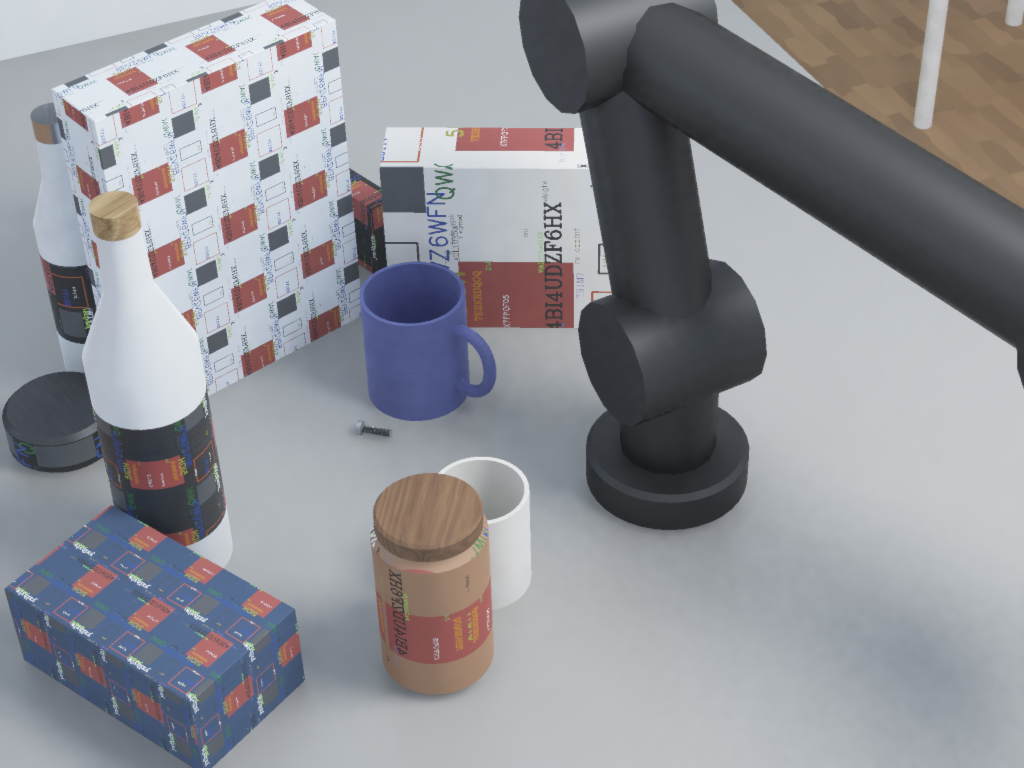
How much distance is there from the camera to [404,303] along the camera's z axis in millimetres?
1497

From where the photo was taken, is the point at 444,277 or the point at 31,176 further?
the point at 31,176

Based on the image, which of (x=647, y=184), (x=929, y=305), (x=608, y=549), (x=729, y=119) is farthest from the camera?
(x=929, y=305)

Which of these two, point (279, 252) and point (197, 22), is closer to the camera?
point (279, 252)

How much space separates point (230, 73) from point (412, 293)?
0.23 meters

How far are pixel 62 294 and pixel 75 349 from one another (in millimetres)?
54

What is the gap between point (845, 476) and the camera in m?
1.42

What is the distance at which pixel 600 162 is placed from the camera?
1266 millimetres

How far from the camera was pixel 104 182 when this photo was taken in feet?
4.38

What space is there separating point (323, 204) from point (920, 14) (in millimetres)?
2100

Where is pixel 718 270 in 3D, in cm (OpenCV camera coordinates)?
(14.3, -7.8, 132.6)

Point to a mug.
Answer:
(423, 352)

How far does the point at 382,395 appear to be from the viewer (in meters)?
1.47

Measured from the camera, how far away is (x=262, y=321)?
1502mm

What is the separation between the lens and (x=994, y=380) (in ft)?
4.91

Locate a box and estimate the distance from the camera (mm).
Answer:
[157, 636], 1216 mm

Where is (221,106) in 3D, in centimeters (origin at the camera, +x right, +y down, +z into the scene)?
(-20.7, -19.8, 136.9)

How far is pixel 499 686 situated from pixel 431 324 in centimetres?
29.0

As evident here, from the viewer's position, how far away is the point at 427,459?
1.44 metres
